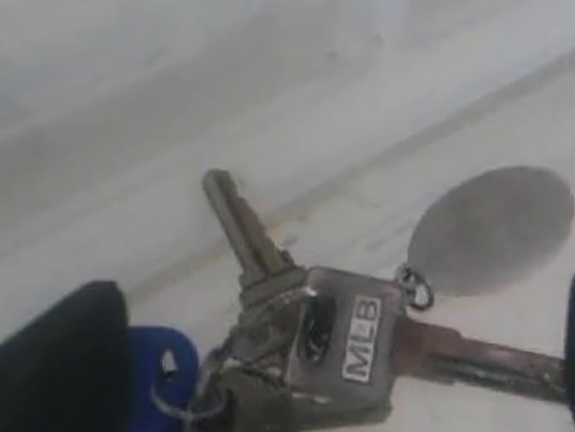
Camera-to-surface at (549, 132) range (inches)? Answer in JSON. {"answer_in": 10.9}
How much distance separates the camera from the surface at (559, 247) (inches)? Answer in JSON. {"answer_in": 10.2}
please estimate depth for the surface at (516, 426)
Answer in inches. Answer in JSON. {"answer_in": 9.4}
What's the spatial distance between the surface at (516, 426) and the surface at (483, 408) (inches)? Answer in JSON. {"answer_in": 0.4}
